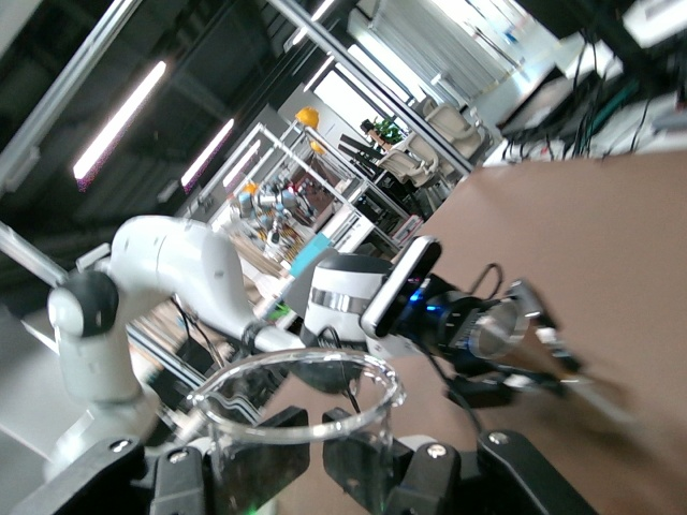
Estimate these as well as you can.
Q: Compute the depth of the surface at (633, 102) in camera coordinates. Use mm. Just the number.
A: 791
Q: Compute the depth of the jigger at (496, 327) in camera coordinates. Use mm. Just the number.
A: 327
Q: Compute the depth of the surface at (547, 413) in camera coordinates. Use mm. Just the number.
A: 451
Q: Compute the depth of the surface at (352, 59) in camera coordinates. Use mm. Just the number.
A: 1308
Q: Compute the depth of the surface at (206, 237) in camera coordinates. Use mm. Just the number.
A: 586
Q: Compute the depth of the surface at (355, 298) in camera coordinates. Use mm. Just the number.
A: 416
